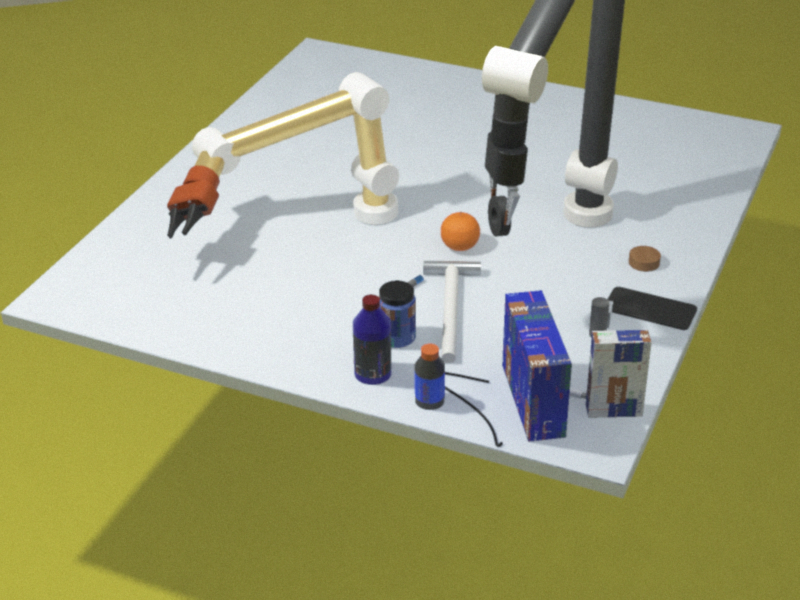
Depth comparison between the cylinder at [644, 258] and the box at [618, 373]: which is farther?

The cylinder.

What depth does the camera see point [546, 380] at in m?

The camera is 2.21 m from point [546, 380].

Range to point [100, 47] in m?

5.11 m from the camera.

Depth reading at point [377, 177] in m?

Somewhere near 2.75 m.

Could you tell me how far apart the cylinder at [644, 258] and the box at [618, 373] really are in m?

I'd say 0.46 m.

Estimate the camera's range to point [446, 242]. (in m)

Around 2.71 m.

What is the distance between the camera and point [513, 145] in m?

The depth is 2.29 m.

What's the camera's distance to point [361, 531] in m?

I'd say 3.11 m.

